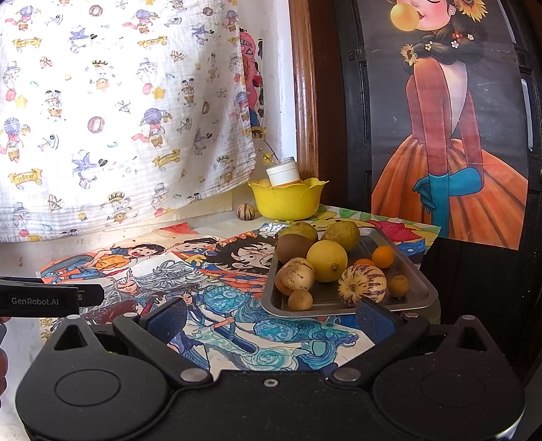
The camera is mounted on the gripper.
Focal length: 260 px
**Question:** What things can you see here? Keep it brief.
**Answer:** Tray of fruit-like items, yellow bowl, white container, patterned curtain, printed table cover, painted panel, black gripper

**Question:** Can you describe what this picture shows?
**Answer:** A black gripper reaches over a table with a bright illustrated cover, where a dark tray holds round yellow, brown and orange items near a yellow bowl, with a cartoon-print curtain and a painted figure behind.

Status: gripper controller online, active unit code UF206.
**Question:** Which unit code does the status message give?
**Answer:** The status message gives the unit code UF206.

**Question:** Which object has the greater depth, the brown kiwi at (293, 248) or the striped melon at (361, 285)?
**Answer:** The brown kiwi is deeper.

**Question:** How far from the camera would you say point (443, 192) is?
**Answer:** Point (443, 192) sits about 74.8 cm away.

**Question:** Checking: how far is the yellow lemon at (327, 260) from my camera right now?
**Answer:** The yellow lemon at (327, 260) sits about 31.9 cm away.

**Question:** How far is the point at (283, 173) from me, looking through this camera?
**Answer:** Looks like 66.4 cm.

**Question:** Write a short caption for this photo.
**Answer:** A gripper faces a tray of round, fruit-like items on a table with a colorful printed cover.

